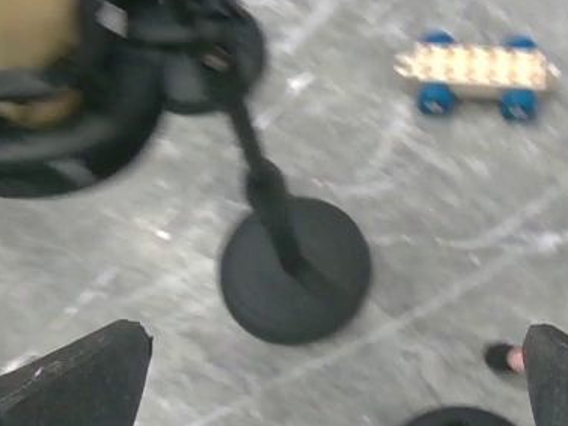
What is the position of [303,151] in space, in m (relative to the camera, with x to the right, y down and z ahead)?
(0.017, -0.047, 0.515)

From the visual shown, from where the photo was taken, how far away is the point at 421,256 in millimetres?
465

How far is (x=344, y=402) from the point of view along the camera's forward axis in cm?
43.1

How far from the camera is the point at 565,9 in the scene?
536 mm

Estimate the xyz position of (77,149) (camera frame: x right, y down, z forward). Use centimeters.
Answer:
(-6.3, -1.9, 21.3)

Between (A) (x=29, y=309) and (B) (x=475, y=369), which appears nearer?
(B) (x=475, y=369)

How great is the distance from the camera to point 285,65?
21.68 inches

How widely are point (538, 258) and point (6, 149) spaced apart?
363 mm

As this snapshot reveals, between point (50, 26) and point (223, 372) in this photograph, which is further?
point (223, 372)

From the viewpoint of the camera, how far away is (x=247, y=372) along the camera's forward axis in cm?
44.9

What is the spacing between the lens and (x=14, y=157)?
8.28 inches

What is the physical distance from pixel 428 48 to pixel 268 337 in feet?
0.822

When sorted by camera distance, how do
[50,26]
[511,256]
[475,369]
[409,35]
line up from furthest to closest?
[409,35] > [511,256] > [475,369] > [50,26]

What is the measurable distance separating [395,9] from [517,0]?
104 mm

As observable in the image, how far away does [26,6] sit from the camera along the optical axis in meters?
0.200

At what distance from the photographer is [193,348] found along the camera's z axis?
1.516ft

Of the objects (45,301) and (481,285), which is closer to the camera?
(481,285)

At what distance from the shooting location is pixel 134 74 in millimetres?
222

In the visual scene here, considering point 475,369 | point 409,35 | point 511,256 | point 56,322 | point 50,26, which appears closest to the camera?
point 50,26

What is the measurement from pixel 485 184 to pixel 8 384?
426 millimetres

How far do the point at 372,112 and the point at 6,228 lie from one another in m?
0.296

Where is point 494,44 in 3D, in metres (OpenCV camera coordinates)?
(0.174, -0.139, 0.532)
